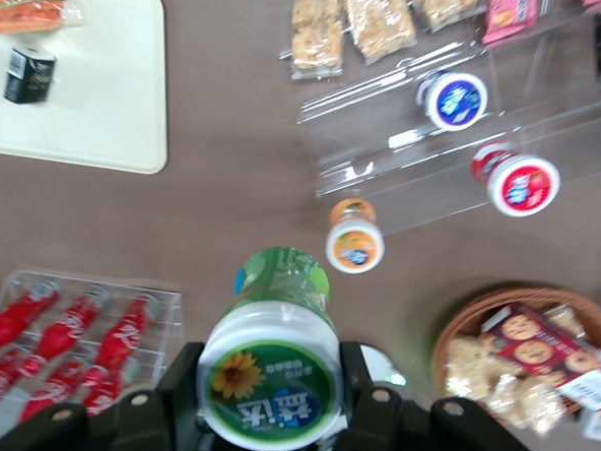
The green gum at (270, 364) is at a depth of 13.3 cm.
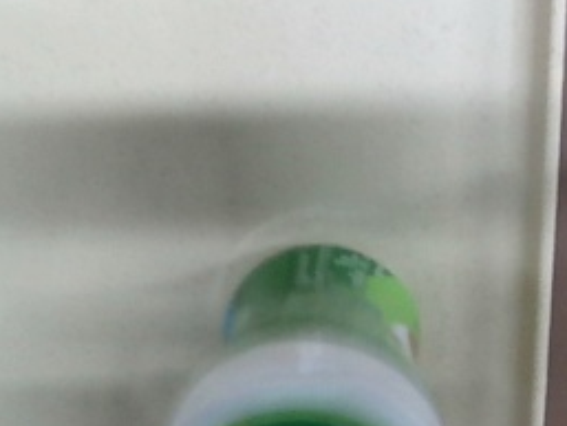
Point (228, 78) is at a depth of 21.2 cm.
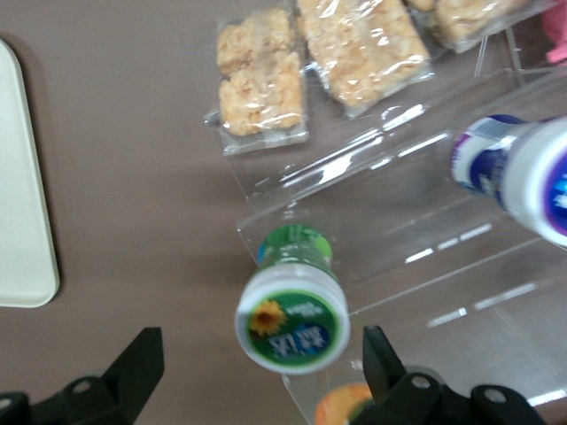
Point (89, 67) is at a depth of 29.7 cm.
